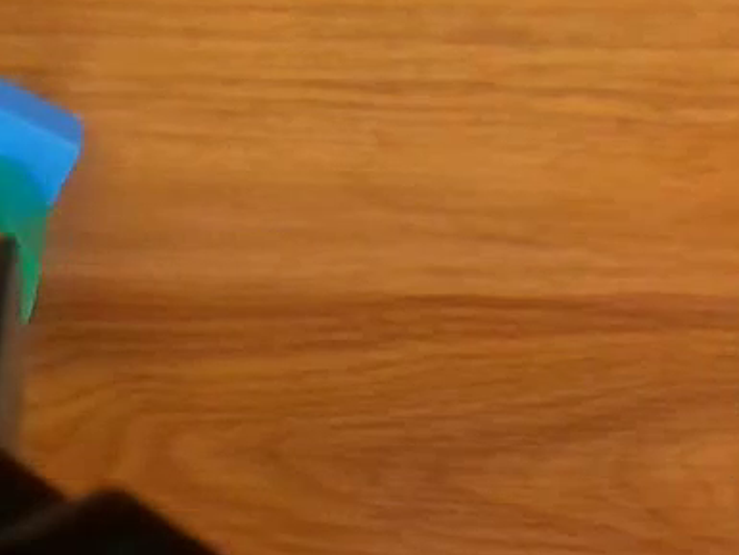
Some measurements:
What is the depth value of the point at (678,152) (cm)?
Roughly 41.9cm.
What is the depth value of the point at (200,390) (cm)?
Roughly 42.5cm.
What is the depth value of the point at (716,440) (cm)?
Roughly 45.5cm.
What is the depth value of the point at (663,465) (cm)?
Roughly 45.6cm.
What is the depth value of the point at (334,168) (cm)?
Roughly 40.6cm.
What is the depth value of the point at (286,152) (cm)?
Roughly 40.2cm.
